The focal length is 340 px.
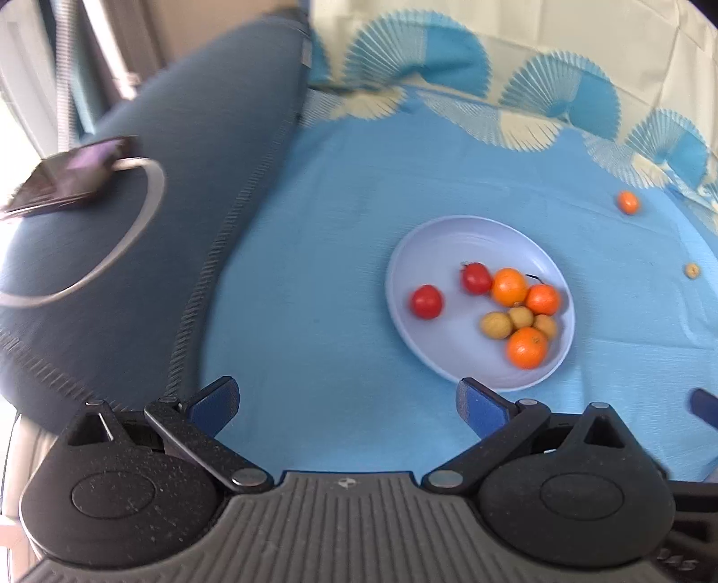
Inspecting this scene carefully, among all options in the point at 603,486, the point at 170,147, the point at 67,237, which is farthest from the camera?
the point at 170,147

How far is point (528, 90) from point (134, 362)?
26.75 inches

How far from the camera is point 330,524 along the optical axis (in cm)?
4.6

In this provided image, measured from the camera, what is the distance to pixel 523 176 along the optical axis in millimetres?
415

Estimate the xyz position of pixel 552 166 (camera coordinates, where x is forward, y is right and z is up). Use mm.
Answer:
(430, 321, 213)

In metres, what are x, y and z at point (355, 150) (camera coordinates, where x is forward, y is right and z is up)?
(0.434, 0.007, 0.210)

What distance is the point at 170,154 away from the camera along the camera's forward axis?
240mm

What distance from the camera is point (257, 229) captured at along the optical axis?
0.350 m

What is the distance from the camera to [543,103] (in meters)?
0.459

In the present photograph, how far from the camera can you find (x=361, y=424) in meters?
0.261

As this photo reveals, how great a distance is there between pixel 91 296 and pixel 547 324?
0.376 meters

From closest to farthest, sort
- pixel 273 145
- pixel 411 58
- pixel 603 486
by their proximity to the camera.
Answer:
pixel 603 486, pixel 273 145, pixel 411 58

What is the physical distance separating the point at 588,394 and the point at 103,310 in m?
0.418

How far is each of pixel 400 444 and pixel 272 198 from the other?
0.993 ft

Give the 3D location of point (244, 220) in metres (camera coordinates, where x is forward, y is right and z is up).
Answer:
(0.350, -0.117, 0.089)

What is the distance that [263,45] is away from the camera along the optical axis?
0.380 meters

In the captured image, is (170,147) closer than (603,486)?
No

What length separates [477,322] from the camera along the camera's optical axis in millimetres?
302

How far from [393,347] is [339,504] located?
9.68 inches

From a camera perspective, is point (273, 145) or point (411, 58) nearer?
point (273, 145)

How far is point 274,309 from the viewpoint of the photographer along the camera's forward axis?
30.7 cm

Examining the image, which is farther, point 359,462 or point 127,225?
point 359,462

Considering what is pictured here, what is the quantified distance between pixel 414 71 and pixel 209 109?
0.372 meters
